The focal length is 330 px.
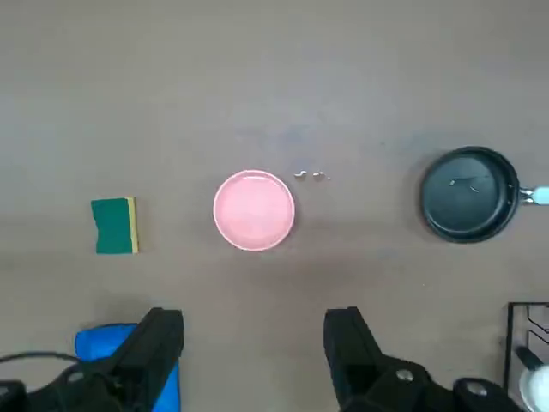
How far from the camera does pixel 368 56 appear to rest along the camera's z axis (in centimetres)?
55.6

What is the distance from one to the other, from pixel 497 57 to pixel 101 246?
76.7cm

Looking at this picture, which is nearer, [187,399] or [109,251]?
[109,251]

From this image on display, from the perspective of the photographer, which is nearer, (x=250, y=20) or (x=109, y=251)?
(x=250, y=20)

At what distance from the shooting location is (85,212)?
619 mm

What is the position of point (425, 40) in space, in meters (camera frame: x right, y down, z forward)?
(0.247, -0.282, 0.548)

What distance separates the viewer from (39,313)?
65.3 cm

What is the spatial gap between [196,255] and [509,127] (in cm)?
59.4

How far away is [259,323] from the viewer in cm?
63.2

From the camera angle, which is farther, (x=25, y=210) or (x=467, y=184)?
(x=25, y=210)

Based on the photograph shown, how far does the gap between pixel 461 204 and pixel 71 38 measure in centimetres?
74.3

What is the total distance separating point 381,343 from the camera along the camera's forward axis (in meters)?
0.63

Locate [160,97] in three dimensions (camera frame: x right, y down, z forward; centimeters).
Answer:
(-20.5, -19.8, 58.3)

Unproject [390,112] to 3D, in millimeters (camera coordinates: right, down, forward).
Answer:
(195, -166, 568)

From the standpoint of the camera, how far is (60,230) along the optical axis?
0.63 meters

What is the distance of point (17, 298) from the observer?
65.0 centimetres

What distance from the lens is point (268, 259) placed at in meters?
0.61

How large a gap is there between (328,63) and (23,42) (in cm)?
53.7

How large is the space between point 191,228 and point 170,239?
0.154 feet

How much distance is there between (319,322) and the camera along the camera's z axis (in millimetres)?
626

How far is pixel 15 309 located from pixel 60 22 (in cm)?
54.9
